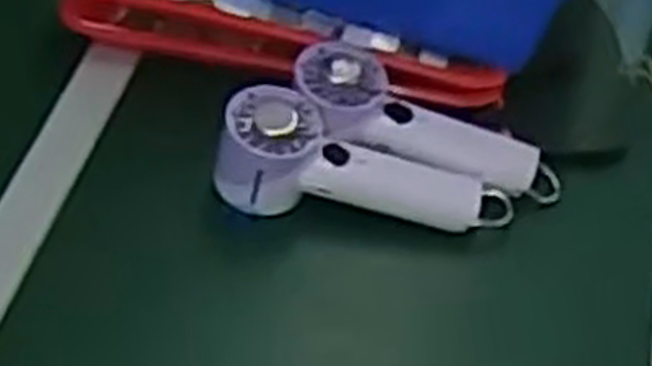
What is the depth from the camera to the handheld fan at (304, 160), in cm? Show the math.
Opposite edges: (211, 174), (510, 199)
True span across the line of sight ≈ 20.5 cm
Apparent span = √((510 − 211)² + (199 − 174)²) = 300 px
Focal length ≈ 1170 px
Depth = focal length × true span / apparent span = 1170 × 20.5 / 300 = 80.0 cm
